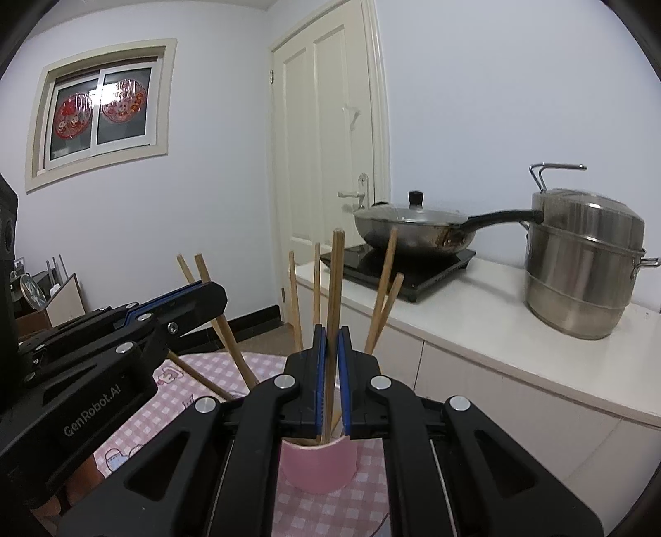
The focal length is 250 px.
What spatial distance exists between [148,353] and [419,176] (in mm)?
908

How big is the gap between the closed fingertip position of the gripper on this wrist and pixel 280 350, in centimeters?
153.0

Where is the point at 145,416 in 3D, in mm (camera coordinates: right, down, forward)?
(-271, 217, 257)

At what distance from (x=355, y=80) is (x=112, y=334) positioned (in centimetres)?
118.6

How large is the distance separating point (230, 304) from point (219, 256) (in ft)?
1.14

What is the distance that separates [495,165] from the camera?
59.6cm

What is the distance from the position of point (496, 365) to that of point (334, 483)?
0.26 m

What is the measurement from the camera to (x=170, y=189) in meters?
1.25

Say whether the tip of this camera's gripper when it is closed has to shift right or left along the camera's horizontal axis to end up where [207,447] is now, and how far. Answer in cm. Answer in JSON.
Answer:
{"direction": "left", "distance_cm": 3.3}

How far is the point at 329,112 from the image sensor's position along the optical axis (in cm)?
105.3

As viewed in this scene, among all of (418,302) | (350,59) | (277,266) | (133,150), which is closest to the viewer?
(418,302)

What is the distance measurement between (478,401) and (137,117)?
1952 millimetres

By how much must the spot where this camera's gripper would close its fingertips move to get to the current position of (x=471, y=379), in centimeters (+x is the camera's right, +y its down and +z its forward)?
(21.0, 12.8, 18.5)

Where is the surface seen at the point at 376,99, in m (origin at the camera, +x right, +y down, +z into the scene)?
(0.187, -0.668, 0.834)

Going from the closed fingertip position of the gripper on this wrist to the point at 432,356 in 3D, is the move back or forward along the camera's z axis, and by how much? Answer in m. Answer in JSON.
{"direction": "forward", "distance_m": 0.237}

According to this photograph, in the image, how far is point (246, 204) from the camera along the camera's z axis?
1.57 metres

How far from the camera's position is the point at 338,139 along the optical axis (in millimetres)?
1058

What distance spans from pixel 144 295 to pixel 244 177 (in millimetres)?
989

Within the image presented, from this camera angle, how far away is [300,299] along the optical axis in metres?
0.64

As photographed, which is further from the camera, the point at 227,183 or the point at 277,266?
the point at 277,266

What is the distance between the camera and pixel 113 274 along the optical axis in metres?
1.12

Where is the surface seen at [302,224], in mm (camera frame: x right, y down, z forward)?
(-154, -253, 1441)

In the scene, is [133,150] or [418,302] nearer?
[418,302]

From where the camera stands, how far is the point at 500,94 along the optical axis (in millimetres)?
496

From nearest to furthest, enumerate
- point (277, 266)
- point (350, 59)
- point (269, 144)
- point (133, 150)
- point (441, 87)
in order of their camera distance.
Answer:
point (441, 87), point (350, 59), point (133, 150), point (269, 144), point (277, 266)

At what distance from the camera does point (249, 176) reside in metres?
1.53

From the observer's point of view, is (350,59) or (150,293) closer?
(350,59)
